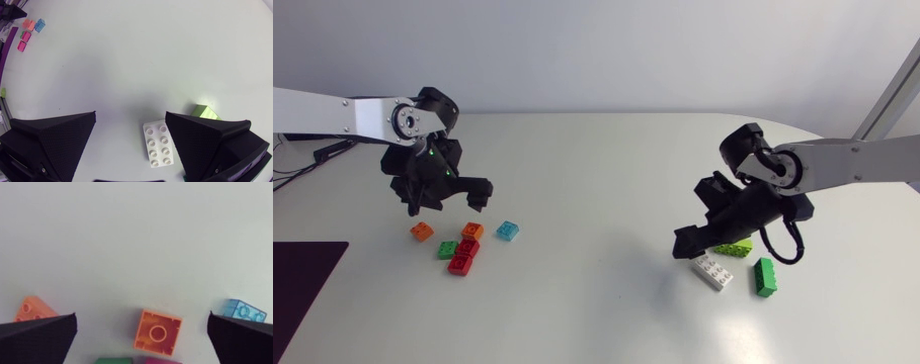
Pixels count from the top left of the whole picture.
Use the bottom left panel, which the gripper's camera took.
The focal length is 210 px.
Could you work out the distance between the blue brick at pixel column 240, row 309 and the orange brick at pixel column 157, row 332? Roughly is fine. 3in.
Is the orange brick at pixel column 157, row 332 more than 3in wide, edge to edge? No.
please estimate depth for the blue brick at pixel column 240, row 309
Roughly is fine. 6in.
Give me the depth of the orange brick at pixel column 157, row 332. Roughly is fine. 6in.
